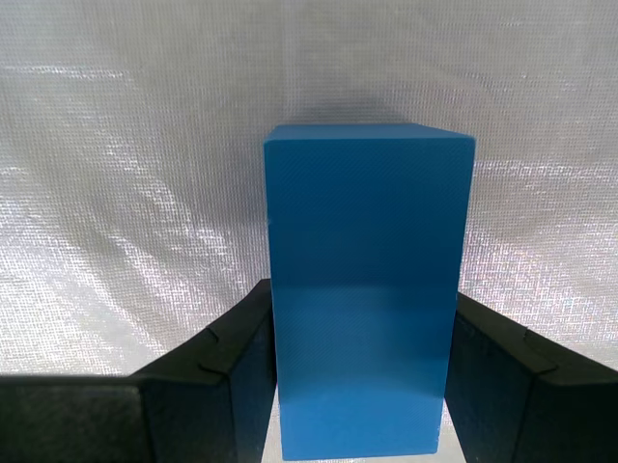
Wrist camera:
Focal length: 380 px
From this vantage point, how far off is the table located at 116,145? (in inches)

It's about 4.3 inches away.

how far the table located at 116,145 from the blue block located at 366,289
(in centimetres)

Around 8.5 centimetres, point to point.

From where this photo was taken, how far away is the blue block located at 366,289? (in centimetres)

I'd say 7.8 centimetres.

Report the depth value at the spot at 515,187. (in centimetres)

It's roughly 11.9 centimetres from the lens.

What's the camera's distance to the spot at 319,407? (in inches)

Approximately 3.4 inches.

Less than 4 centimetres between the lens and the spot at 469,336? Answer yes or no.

No

